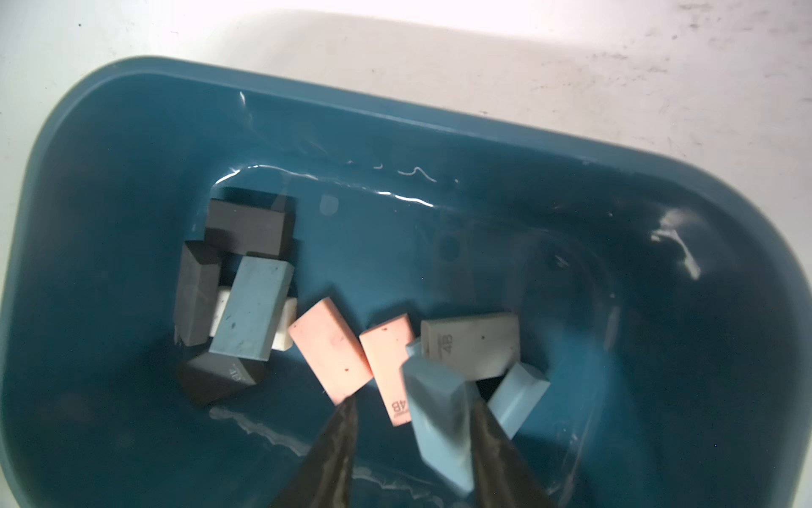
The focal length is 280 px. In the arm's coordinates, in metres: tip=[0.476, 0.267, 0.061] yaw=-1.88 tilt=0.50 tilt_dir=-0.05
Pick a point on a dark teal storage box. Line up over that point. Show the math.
Dark teal storage box: at (649, 279)
Where the gripper would land: (415, 395)
Gap right in the image ≈ 0.088 m
Gap up in the image ≈ 0.042 m
Image right, in the arm's axes = (cos(yaw), sin(yaw)) = (cos(-1.88), sin(-1.88)) = (-0.304, -0.953)
Image up, in the arm's axes = (-sin(yaw), cos(yaw)) = (0.953, -0.304)
Move = gap right × image right + gap up × image up = 0.088 × (-0.304, -0.953) + 0.042 × (0.953, -0.304) = (0.013, -0.097) m
Target = tip + move = (0.476, 0.267) + (0.013, -0.097) = (0.489, 0.170) m
Length of the move = √(0.013² + (-0.097)²) = 0.098 m
Lined up already (within 0.02 m)? 0.098 ≥ 0.02, so no
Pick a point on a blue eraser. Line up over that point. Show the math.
Blue eraser: at (246, 330)
Where the gripper would land: (415, 395)
Gap right in the image ≈ -0.079 m
Gap up in the image ≈ 0.018 m
Image right, in the arm's axes = (cos(yaw), sin(yaw)) = (cos(-1.88), sin(-1.88)) = (-0.304, -0.953)
Image up, in the arm's axes = (-sin(yaw), cos(yaw)) = (0.953, -0.304)
Move = gap right × image right + gap up × image up = -0.079 × (-0.304, -0.953) + 0.018 × (0.953, -0.304) = (0.041, 0.070) m
Target = tip + move = (0.476, 0.267) + (0.041, 0.070) = (0.517, 0.337) m
Length of the move = √(0.041² + 0.070²) = 0.081 m
Lined up already (within 0.02 m)? 0.081 ≥ 0.02, so no
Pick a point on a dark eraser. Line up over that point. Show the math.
Dark eraser: at (243, 230)
Where the gripper would land: (415, 395)
Gap right in the image ≈ -0.092 m
Gap up in the image ≈ 0.062 m
Image right, in the arm's axes = (cos(yaw), sin(yaw)) = (cos(-1.88), sin(-1.88)) = (-0.304, -0.953)
Image up, in the arm's axes = (-sin(yaw), cos(yaw)) = (0.953, -0.304)
Move = gap right × image right + gap up × image up = -0.092 × (-0.304, -0.953) + 0.062 × (0.953, -0.304) = (0.087, 0.069) m
Target = tip + move = (0.476, 0.267) + (0.087, 0.069) = (0.563, 0.336) m
Length of the move = √(0.087² + 0.069²) = 0.111 m
Lined up already (within 0.02 m)? 0.111 ≥ 0.02, so no
